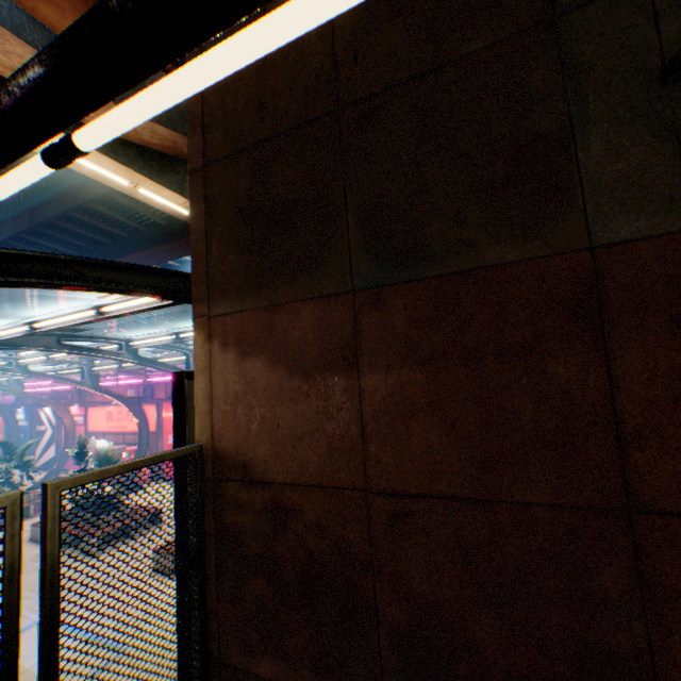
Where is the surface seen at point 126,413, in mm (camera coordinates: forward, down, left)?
(21422, 4586, 13489)

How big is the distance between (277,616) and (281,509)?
2.75 ft

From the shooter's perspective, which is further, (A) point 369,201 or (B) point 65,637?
(B) point 65,637

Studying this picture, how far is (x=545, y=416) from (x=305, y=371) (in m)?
1.69

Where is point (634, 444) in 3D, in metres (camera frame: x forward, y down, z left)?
(1.87, 0.57, -1.62)

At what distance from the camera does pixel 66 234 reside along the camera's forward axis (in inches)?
850

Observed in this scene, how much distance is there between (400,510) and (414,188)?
7.54ft

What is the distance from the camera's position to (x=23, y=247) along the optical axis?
886 inches

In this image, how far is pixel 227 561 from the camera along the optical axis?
297cm

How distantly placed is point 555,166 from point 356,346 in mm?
1722

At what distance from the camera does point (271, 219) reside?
9.88 feet

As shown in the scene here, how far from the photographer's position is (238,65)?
1116mm

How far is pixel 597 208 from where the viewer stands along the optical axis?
2.01 metres

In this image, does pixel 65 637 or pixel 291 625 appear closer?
pixel 291 625

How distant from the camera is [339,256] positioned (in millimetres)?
2705

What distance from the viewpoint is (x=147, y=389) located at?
64.0 feet

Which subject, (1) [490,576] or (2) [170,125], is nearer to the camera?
(1) [490,576]

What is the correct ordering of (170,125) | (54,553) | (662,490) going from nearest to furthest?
(662,490)
(54,553)
(170,125)

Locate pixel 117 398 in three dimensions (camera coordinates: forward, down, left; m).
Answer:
(17.92, 3.05, 11.73)

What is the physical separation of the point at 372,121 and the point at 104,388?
19711 mm

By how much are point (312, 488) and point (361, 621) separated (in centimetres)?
96

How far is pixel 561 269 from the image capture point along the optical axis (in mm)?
2066

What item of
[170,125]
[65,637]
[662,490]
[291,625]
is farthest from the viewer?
[170,125]
